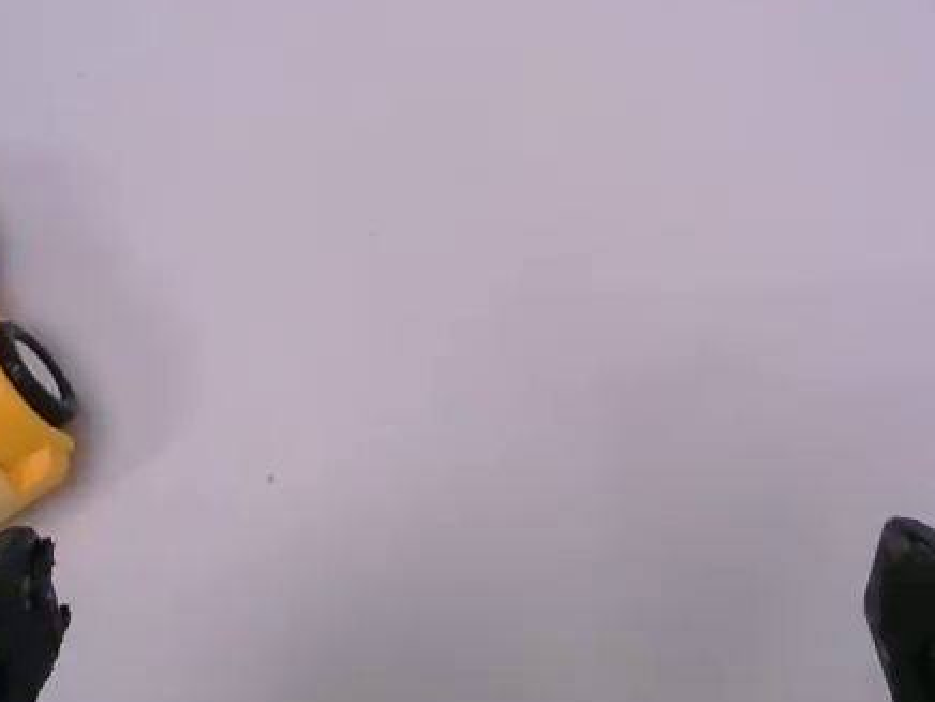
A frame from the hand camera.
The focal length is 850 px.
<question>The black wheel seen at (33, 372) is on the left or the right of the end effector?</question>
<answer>left</answer>
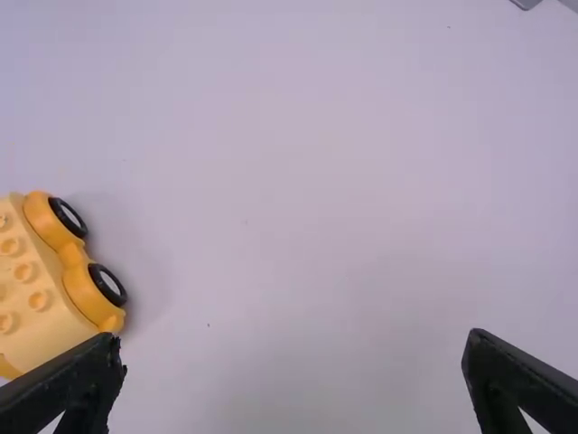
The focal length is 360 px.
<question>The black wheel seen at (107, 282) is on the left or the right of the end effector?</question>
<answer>left</answer>
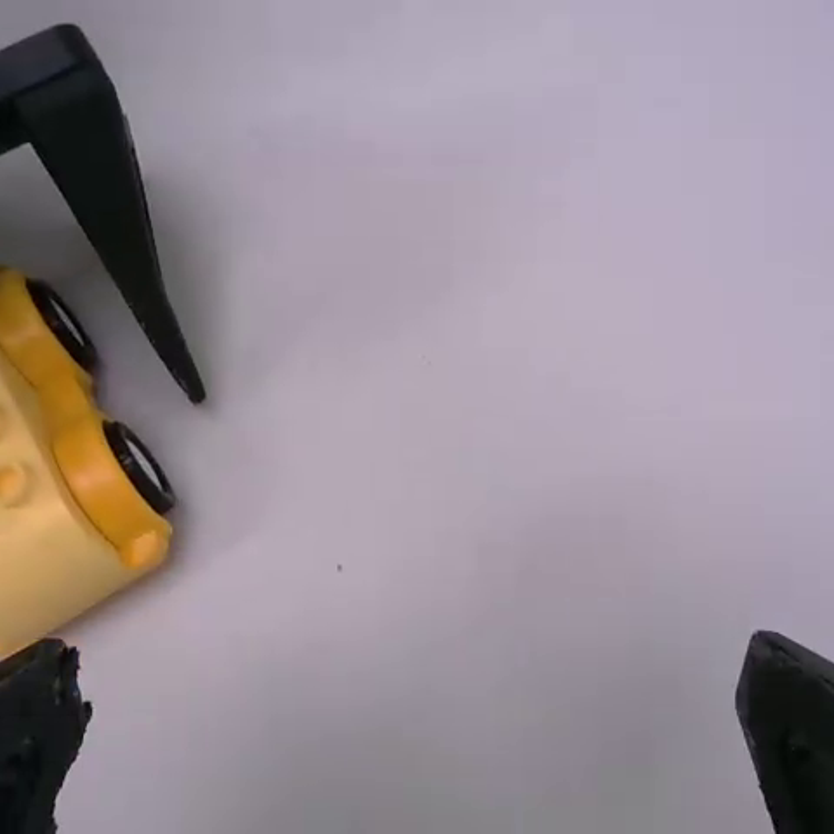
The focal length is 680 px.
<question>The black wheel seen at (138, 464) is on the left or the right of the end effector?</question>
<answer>left</answer>
